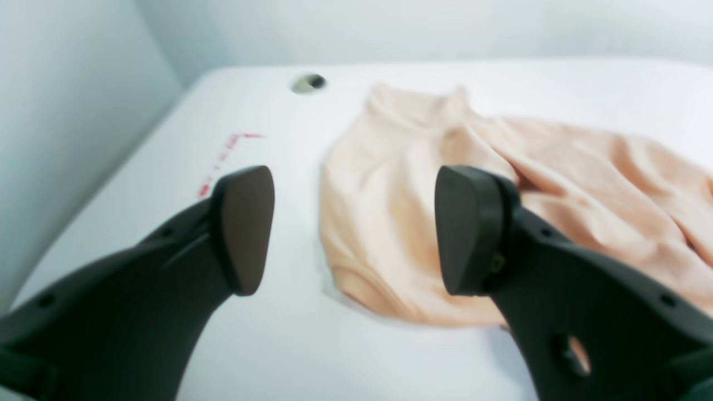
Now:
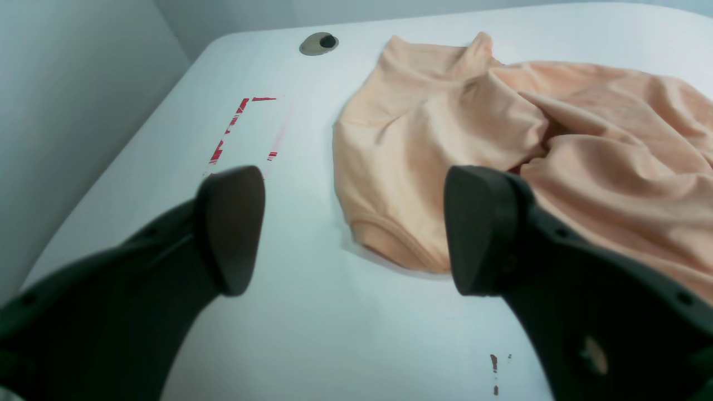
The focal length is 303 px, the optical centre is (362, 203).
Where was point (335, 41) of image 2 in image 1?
[324, 82]
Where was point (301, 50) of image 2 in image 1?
[290, 88]
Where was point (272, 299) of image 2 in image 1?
[249, 345]
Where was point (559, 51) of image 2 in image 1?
[531, 106]
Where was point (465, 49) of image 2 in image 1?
[446, 98]
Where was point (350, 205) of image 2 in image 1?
[332, 250]
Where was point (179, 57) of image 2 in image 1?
[171, 85]
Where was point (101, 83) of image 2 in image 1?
[89, 109]
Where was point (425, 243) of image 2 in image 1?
[400, 294]
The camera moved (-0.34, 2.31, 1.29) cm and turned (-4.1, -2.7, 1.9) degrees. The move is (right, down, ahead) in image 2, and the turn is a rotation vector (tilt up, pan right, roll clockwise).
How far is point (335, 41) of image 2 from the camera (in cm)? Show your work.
Match in image 1: (324, 82)
Lens distortion: small
Corrected for the turn = (324, 82) rotated by (4.1, 2.7, -1.9) degrees = (333, 58)
Parallax in y = 58 - 41 = 17 px
Pixels from centre = 58 - 203 = -145 px
Depth = (focal length × move down - pixels from centre × move ahead) / parallax = (303 × 2.31 - (-145) × 1.29) / 17 = (699.93 - (-187.05)) / 17 = 886.98 / 17 = 52.2 cm
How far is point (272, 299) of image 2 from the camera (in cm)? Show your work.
Match in image 1: (249, 345)
Lens distortion: small
Corrected for the turn = (249, 345) rotated by (4.1, 2.7, -1.9) degrees = (272, 321)
Parallax in y = 321 - 299 = 22 px
Pixels from centre = 321 - 203 = 118 px
Depth = (focal length × move down - pixels from centre × move ahead) / parallax = (303 × 2.31 - 118 × 1.29) / 22 = (699.93 - 152.22) / 22 = 547.71 / 22 = 24.9 cm
